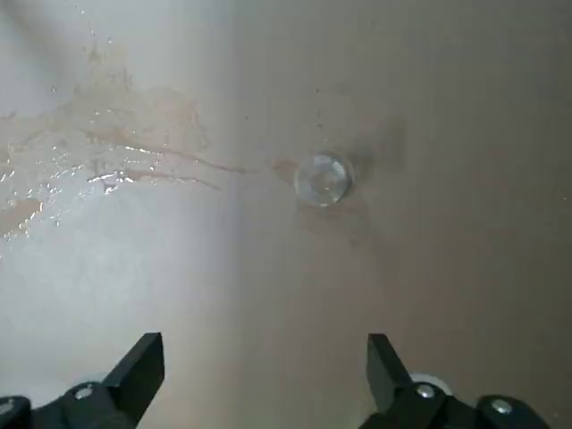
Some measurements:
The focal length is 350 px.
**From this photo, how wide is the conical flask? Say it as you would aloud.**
ten centimetres

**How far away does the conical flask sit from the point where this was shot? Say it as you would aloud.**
fifty-eight centimetres

